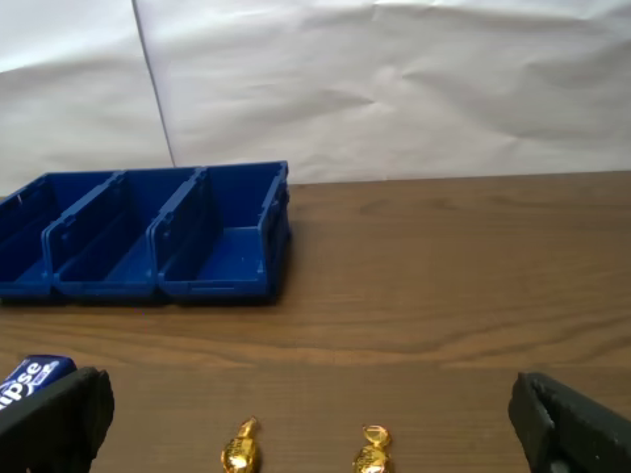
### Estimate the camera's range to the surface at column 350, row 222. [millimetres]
about 511 mm

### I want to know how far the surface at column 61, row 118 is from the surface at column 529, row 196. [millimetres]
about 637 mm

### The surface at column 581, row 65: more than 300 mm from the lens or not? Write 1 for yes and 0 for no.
1

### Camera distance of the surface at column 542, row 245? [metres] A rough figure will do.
about 0.44 m

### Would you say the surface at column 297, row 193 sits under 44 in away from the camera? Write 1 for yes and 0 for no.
1

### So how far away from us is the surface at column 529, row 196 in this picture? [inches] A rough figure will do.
about 21 in

